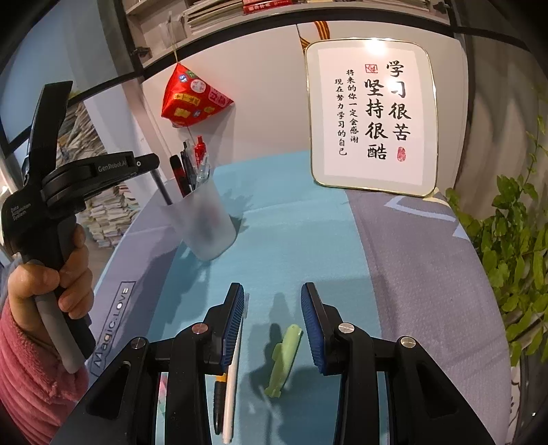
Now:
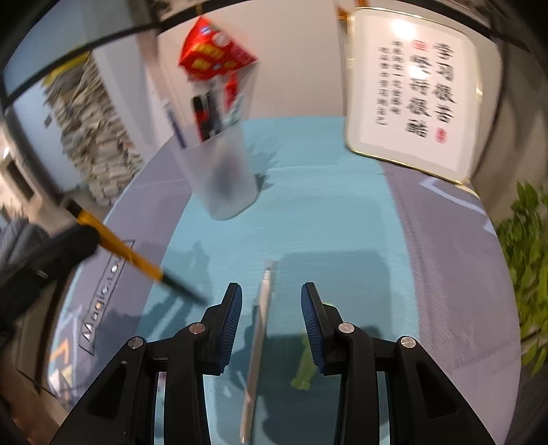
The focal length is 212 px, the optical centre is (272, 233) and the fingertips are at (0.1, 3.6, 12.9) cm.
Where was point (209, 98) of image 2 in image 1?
[184, 156]
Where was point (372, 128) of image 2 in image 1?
[334, 160]
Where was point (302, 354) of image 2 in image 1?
[273, 367]
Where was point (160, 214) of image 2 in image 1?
[156, 257]
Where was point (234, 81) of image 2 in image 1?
[202, 142]
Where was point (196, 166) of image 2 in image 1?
[179, 218]
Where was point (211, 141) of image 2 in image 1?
[189, 196]
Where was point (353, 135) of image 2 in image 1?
[318, 169]
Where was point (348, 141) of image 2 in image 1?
[314, 176]
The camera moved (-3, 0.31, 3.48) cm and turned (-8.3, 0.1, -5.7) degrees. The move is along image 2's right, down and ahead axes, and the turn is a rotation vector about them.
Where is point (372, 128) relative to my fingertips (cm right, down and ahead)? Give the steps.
In image 1: (334, 160)
Lens distortion: too large to triangulate
Depth ≈ 23.6 cm
Right of the camera ≈ 13.4 cm
Down from the camera ≈ -14.1 cm
Offset = (right, down, depth) − fingertips = (13.4, -14.1, 23.6) − (0.1, 3.6, 12.9) = (13.3, -17.7, 10.7) cm
Between the fingers? no
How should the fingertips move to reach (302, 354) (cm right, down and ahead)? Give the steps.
In image 1: (273, 367)
Lens distortion: too large to triangulate
Depth ≈ 13.3 cm
Right of the camera ≈ 2.2 cm
Down from the camera ≈ 8.7 cm
Offset = (right, down, depth) − fingertips = (2.2, 8.7, 13.3) − (0.1, 3.6, 12.9) = (2.1, 5.1, 0.4) cm
Between the fingers? no
